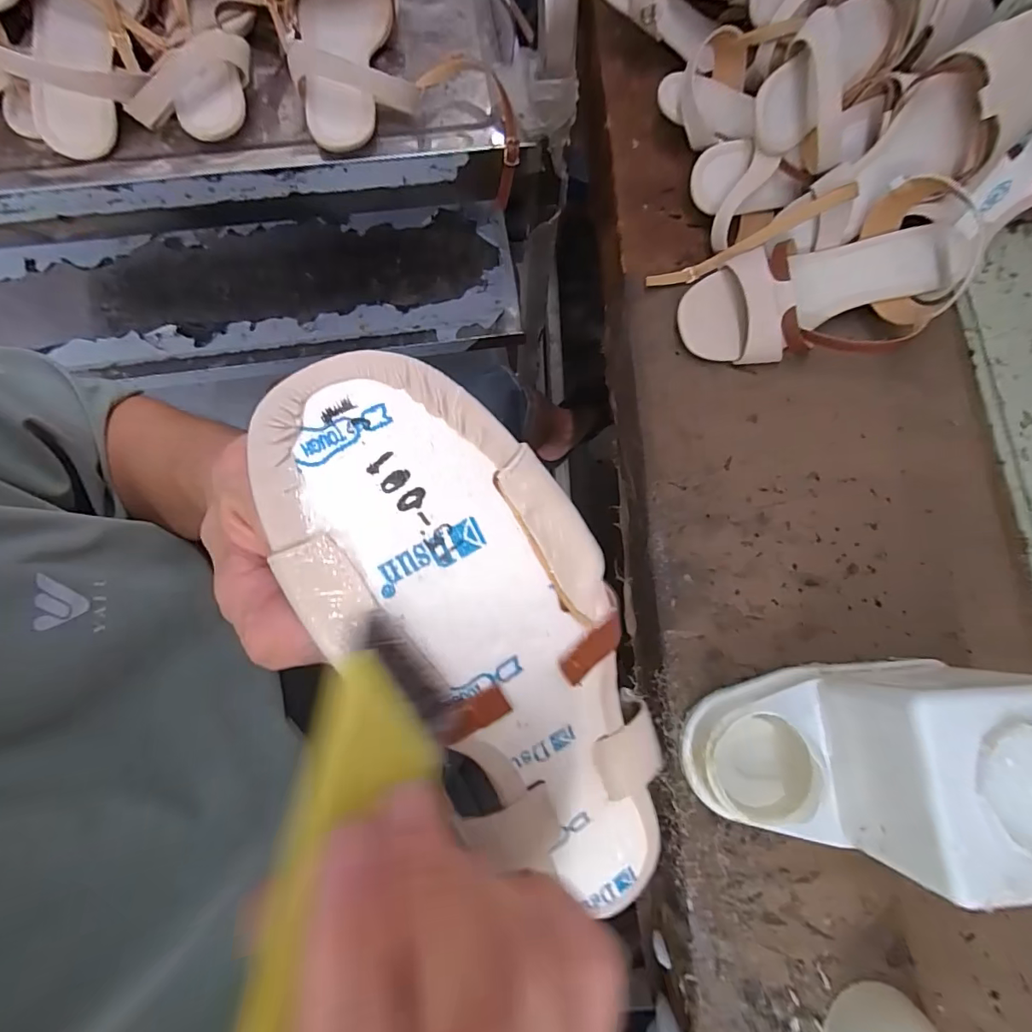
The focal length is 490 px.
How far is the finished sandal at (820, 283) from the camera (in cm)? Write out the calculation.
Endpoints: (689, 352), (983, 220)
Physical size ≈ 26.8 cm
Size in pixels = √((983 - 689)² + (352 - 220)²) = 322 px
Depth = focal length · physical size / size in pixels = 490 · 26.8 / 322 = 40.8 cm
